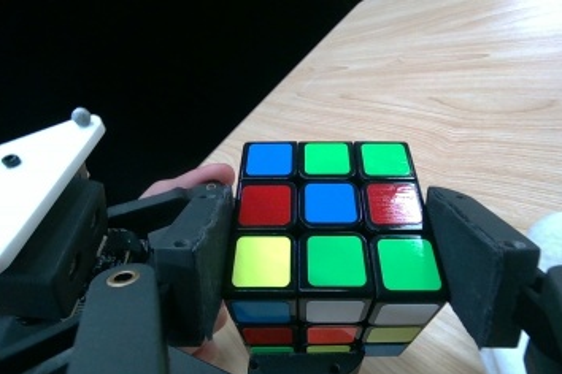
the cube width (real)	5.4cm.
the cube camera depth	9.6cm.
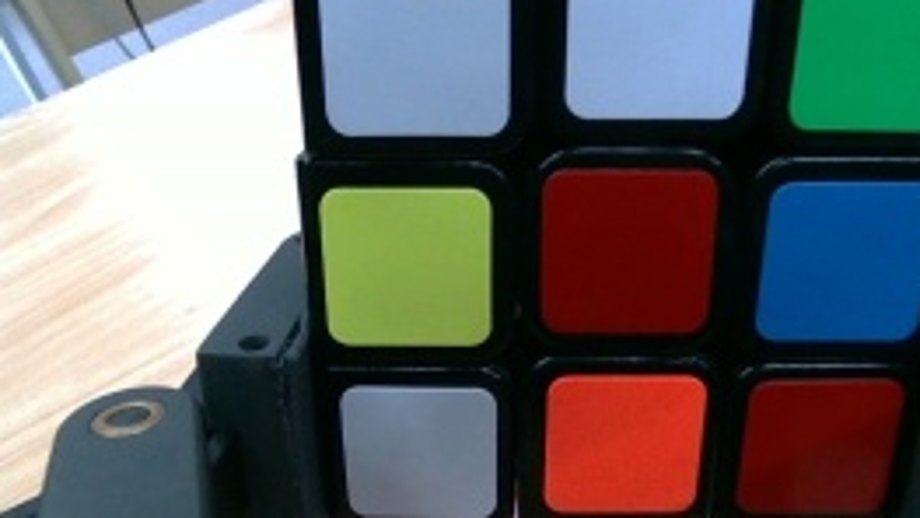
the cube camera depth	7.4cm.
